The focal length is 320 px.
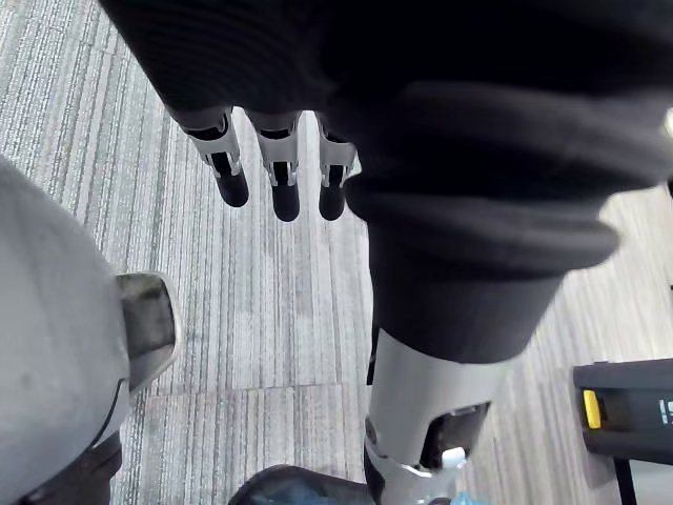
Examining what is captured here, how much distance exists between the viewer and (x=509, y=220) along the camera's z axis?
0.178 ft

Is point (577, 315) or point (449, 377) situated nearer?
point (449, 377)

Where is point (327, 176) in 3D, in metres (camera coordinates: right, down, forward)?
(-0.008, -0.040, 0.147)

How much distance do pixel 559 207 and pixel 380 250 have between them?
3.3 centimetres

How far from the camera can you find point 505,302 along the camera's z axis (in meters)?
0.061

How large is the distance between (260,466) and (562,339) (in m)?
0.996

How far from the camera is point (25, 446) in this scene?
0.087m

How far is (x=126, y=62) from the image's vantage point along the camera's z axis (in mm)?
407

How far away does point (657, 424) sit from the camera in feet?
2.930

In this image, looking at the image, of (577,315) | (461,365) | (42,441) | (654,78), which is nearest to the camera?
(654,78)

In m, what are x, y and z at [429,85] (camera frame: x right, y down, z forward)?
(0.013, -0.027, 0.048)

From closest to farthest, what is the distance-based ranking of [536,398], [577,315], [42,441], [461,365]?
[461,365]
[42,441]
[536,398]
[577,315]

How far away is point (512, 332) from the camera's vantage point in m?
0.066

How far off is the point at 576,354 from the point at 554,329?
16.6cm

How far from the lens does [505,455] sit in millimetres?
702

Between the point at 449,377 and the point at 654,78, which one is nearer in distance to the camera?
the point at 654,78

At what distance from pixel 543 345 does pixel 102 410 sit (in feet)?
3.414

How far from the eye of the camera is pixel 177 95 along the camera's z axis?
0.079 m

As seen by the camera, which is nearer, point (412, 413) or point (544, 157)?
point (544, 157)

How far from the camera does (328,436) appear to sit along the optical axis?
44.1cm

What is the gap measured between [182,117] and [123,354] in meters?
0.105

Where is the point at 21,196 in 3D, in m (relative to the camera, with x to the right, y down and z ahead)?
(-0.114, -0.023, 0.111)

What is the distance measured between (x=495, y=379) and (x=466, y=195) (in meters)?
0.046
